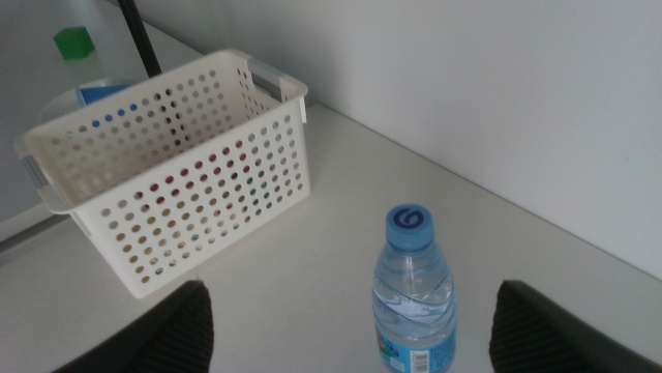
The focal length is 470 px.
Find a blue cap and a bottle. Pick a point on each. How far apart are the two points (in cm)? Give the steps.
Blue cap: at (410, 224), depth ≈ 30.4 cm
Bottle: at (415, 302), depth ≈ 32.7 cm
Difference across the image ≈ 5.6 cm
Depth difference = 32.7 - 30.4 = 2.3 cm
Straight-line distance = sqrt(difference across the image^2 + depth difference^2) = sqrt(5.6^2 + 2.3^2) = 6.1 cm
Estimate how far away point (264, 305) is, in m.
0.466
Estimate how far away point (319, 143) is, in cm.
67.7
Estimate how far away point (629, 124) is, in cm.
39.8
